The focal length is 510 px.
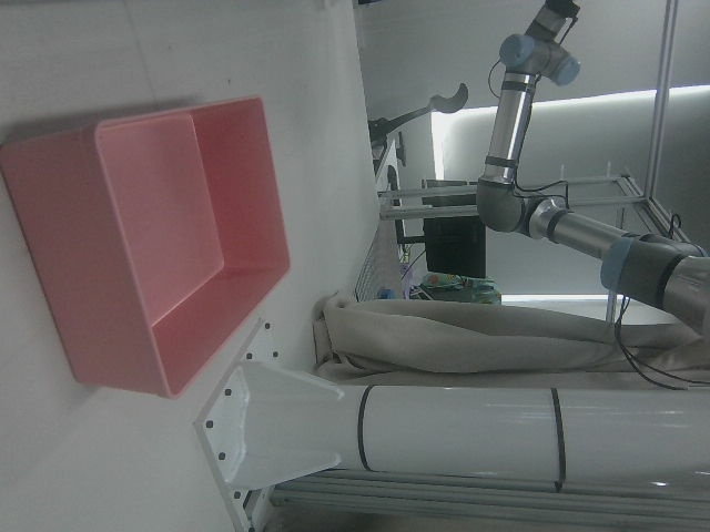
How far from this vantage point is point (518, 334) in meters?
1.127

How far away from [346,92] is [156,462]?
46.84 inches

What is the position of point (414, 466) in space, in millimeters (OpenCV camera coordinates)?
(78, 280, 708)

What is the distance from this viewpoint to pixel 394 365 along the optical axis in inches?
44.56

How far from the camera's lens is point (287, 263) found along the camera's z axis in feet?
2.396

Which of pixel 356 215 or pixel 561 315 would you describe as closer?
pixel 561 315

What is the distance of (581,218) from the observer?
4.259 ft

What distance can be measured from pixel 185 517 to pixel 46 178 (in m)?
0.453

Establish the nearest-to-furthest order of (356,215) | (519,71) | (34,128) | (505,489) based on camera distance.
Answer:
(34,128), (505,489), (519,71), (356,215)

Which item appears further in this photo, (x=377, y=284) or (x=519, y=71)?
(x=377, y=284)

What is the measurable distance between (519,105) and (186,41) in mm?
877

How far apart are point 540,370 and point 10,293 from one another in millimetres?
973

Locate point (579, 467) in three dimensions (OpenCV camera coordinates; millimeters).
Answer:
(282, 258, 649)

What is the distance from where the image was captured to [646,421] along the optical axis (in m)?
0.638

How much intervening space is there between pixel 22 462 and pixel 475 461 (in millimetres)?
515

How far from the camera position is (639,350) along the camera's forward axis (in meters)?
1.073

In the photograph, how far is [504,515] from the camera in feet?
2.600

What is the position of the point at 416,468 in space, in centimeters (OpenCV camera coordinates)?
(8.2, 28.4, 71.0)

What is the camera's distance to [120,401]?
53.2cm

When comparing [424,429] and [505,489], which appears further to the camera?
[505,489]

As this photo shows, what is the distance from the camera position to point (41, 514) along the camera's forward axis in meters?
0.431

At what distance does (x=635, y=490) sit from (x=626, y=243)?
0.495 meters

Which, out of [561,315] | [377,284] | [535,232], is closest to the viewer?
[561,315]
